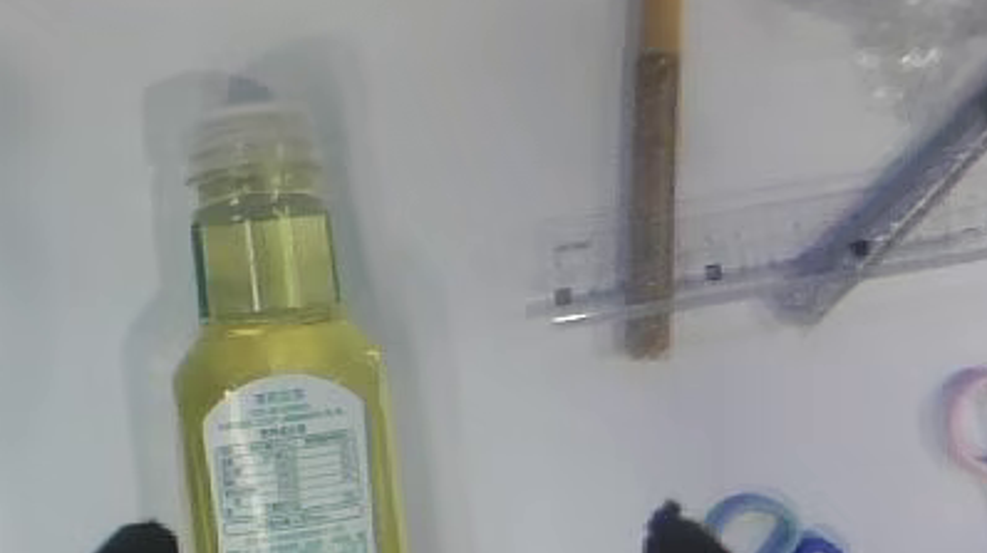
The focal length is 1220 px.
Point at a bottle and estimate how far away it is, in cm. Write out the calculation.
Location: (301, 526)
Endpoints: (185, 487), (394, 462)
Size in pixels = sqrt((394 - 185)^2 + (487 - 462)^2) = 210 px
Actual size: about 5.8 cm
Depth = focal length * actual size / size in pixels = 1220 * 5.8 / 210 = 33.7 cm
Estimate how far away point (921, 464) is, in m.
0.411
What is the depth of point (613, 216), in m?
0.399
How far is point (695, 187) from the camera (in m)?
0.404
